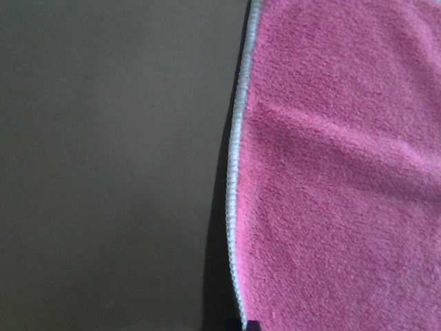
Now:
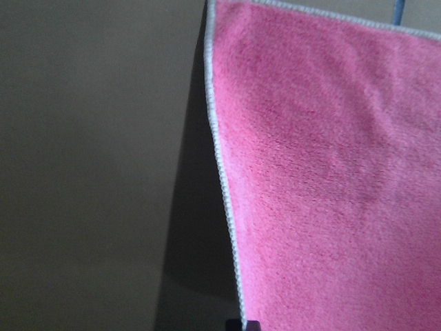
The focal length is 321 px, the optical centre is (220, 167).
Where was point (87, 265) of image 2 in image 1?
out of view
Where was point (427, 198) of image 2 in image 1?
out of view
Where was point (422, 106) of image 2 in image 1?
out of view
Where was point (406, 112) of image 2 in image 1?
out of view
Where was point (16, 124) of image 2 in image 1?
out of view
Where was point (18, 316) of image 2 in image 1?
out of view
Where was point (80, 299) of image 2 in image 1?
out of view
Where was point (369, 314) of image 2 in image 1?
out of view
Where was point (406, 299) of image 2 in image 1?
out of view
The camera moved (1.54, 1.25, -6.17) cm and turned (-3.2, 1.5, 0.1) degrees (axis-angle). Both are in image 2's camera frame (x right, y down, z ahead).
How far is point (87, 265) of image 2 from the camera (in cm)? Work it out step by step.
Match in image 1: out of view, so can't triangulate
Estimated depth: about 21.7 cm
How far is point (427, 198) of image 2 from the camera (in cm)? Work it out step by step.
Match in image 1: out of view, so can't triangulate
Estimated depth: about 25.7 cm
